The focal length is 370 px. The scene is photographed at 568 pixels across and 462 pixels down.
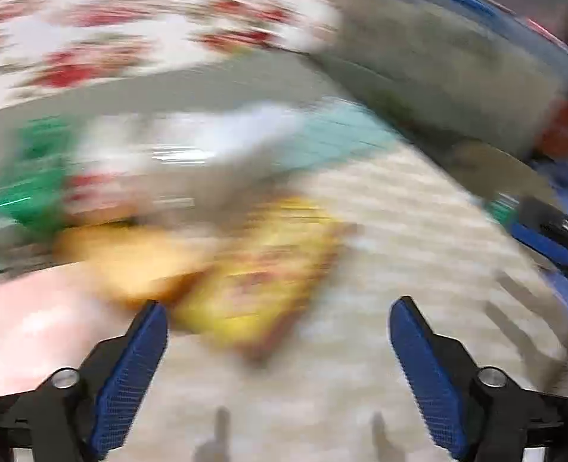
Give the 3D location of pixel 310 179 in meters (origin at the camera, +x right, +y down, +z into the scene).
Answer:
(0.023, -0.045, 0.314)

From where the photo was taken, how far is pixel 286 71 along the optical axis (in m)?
0.45

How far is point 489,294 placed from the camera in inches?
10.48

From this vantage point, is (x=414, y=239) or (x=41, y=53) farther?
(x=41, y=53)

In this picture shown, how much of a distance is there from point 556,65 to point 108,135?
0.54 meters

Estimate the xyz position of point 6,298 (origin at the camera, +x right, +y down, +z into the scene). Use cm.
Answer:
(-17.4, 4.5, 17.8)

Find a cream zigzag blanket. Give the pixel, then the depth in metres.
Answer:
(290, 440), 0.170 metres

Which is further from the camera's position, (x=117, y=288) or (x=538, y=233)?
(x=538, y=233)

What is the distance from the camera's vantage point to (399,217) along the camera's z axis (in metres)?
0.30

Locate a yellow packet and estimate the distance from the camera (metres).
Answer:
[267, 278], 0.206 metres

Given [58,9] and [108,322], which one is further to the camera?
[58,9]

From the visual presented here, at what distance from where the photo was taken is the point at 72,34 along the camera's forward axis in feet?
1.94

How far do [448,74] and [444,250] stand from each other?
34.3cm

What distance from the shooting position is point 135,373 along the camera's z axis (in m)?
0.09

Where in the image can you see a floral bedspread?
(81,40)

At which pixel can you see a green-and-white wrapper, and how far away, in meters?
(39, 183), 0.178 meters

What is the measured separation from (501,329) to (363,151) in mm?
217

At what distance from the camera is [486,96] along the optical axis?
18.44 inches

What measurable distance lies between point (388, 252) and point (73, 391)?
0.24m

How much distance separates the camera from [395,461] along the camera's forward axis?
6.67 inches

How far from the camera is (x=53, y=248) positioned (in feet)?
0.66
